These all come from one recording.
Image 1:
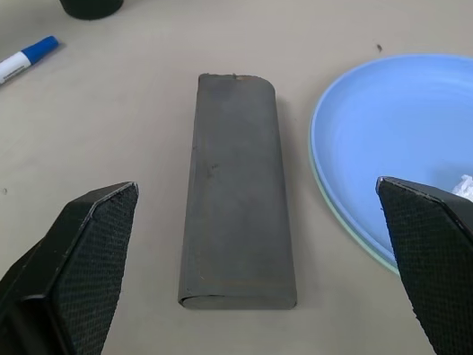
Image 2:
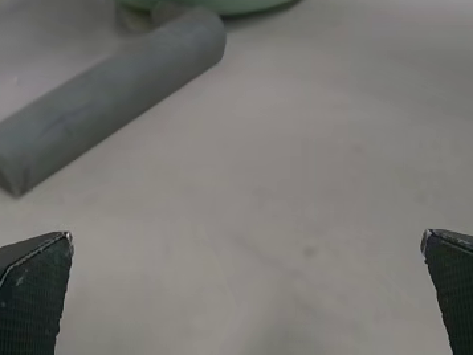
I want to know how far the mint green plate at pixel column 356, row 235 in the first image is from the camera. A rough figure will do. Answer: 20 cm
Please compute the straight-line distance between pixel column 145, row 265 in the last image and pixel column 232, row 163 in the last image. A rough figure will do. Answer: 7 cm
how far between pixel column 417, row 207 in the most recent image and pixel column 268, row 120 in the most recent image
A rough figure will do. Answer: 9 cm
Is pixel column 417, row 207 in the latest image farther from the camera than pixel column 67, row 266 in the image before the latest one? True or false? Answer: true
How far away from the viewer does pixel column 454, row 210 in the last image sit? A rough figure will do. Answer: 21 cm
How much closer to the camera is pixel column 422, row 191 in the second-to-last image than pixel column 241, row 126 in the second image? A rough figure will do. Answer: 17 cm
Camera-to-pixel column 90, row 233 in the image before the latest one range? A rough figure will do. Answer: 7 cm
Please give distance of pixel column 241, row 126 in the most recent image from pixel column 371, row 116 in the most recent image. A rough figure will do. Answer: 6 cm
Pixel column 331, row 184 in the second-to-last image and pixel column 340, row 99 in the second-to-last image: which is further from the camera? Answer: pixel column 340, row 99 in the second-to-last image
